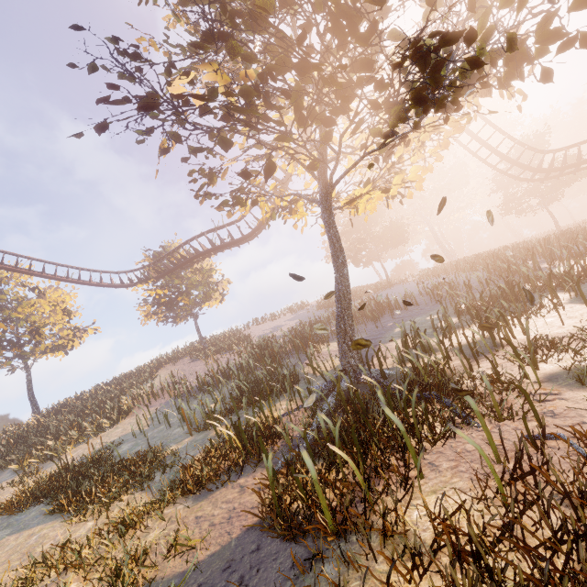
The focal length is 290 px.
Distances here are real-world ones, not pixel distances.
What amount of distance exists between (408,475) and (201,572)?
303cm

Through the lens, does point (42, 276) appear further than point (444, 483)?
Yes

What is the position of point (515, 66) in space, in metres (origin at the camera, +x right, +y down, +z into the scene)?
(4.89, -4.99, 6.45)

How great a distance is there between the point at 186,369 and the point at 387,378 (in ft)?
68.1

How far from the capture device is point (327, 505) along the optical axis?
393cm

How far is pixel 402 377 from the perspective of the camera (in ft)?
25.9

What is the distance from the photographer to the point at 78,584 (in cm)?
459

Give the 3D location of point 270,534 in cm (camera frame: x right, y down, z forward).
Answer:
(-33, 337, 411)

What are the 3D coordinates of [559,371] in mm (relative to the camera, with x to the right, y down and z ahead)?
(5036, 1482, 5547)

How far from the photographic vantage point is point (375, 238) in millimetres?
37500

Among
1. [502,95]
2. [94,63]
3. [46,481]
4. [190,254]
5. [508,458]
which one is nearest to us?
[508,458]

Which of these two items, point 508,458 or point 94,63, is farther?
point 94,63

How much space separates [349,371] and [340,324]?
4.68 ft

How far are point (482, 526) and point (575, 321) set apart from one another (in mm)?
7367

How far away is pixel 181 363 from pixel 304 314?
16007 millimetres

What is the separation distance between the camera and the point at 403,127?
31.7ft

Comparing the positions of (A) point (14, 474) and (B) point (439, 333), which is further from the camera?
(A) point (14, 474)

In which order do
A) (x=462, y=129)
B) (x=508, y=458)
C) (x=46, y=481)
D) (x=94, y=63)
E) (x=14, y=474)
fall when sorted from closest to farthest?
(x=508, y=458) → (x=94, y=63) → (x=462, y=129) → (x=46, y=481) → (x=14, y=474)

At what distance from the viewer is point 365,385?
8516 millimetres

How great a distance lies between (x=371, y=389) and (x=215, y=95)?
8139mm

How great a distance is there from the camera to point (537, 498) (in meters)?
3.02

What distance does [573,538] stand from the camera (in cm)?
245

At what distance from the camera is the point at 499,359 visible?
7.06 metres
